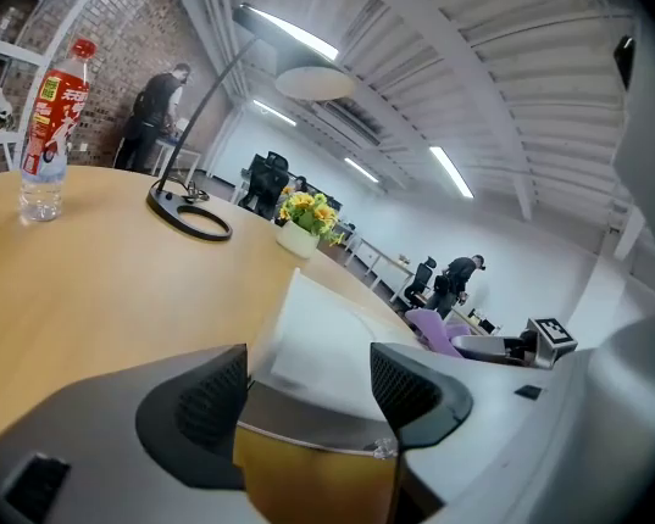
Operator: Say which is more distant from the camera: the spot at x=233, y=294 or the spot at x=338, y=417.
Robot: the spot at x=233, y=294
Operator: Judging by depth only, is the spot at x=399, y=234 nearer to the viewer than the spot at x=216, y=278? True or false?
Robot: false
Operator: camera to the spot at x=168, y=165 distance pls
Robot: about 28.0 cm
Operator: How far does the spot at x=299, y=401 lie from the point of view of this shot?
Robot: about 9.4 cm
